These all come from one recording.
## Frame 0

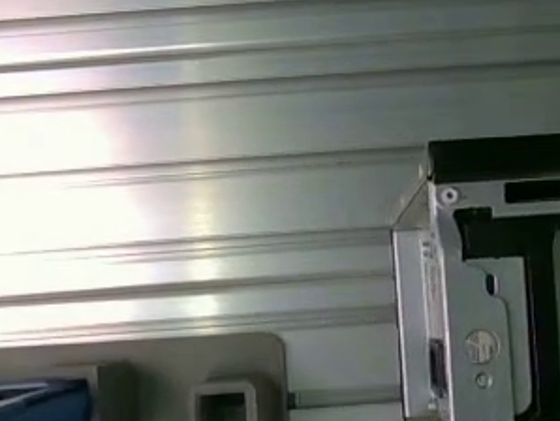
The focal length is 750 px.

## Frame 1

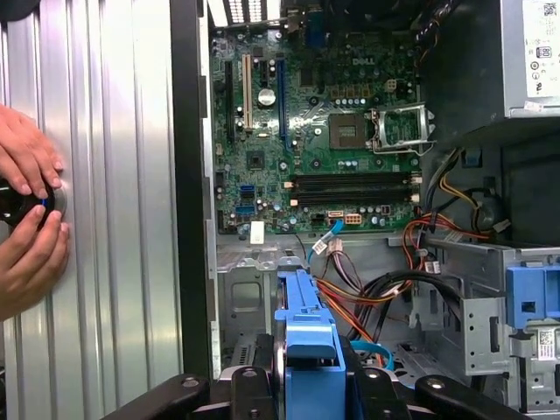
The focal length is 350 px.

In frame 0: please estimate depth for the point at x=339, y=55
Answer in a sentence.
The photo places the point at x=339, y=55 at a depth of 0.38 m.
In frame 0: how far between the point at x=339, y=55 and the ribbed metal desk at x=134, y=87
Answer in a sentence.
Measured in 3D, the distance from the point at x=339, y=55 to the ribbed metal desk at x=134, y=87 is 0.11 m.
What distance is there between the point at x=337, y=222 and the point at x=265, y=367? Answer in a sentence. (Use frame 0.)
The point at x=337, y=222 and the point at x=265, y=367 sit about 0.08 m from each other.
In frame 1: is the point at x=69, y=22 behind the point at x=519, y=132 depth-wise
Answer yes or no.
yes
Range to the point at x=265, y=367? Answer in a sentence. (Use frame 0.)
The photo places the point at x=265, y=367 at a depth of 0.36 m.
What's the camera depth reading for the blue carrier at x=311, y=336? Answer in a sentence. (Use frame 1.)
Relative to the camera, the blue carrier at x=311, y=336 sits at a depth of 0.12 m.
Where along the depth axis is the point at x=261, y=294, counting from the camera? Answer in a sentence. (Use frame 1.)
The estimated depth of the point at x=261, y=294 from the camera is 0.43 m.
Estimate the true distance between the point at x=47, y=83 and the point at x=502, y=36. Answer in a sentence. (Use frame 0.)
Taking depth into account, the point at x=47, y=83 and the point at x=502, y=36 are 0.23 m apart.
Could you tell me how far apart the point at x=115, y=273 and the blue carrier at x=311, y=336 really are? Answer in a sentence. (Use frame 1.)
The segment joining the point at x=115, y=273 and the blue carrier at x=311, y=336 has a length of 0.37 m.
